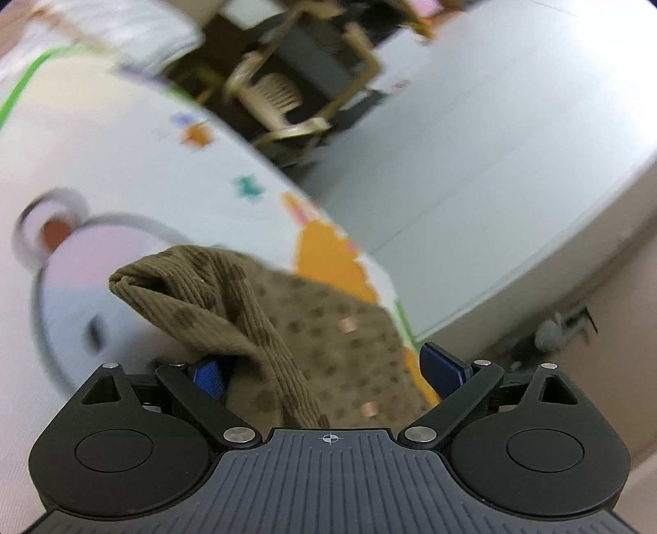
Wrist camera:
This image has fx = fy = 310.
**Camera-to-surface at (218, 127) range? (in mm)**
365 millimetres

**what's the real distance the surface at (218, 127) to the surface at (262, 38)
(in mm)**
884 millimetres

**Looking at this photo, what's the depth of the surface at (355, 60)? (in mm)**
888 millimetres

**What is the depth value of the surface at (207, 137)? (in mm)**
332 millimetres

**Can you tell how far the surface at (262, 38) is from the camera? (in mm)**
902 millimetres

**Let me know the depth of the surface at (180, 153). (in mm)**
277 millimetres

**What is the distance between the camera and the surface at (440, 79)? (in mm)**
999 millimetres

